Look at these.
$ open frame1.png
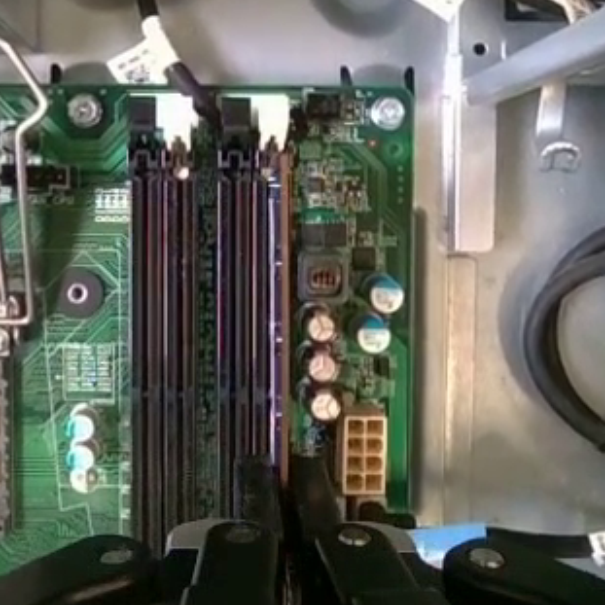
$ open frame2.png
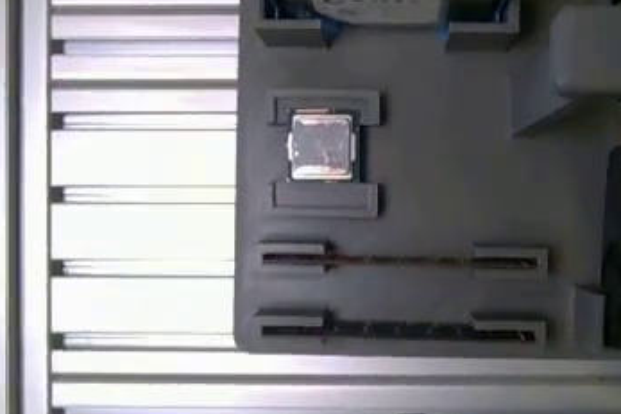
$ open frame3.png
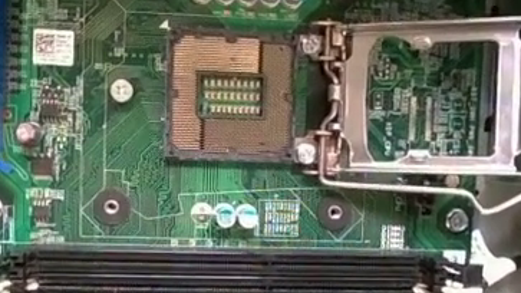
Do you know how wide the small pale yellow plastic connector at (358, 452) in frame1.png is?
It's about 1.1 cm across.
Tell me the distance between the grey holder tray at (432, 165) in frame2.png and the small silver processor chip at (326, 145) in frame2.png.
Looks like 5.6 cm.
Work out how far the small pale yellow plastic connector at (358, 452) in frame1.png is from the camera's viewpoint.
Around 17.7 cm.
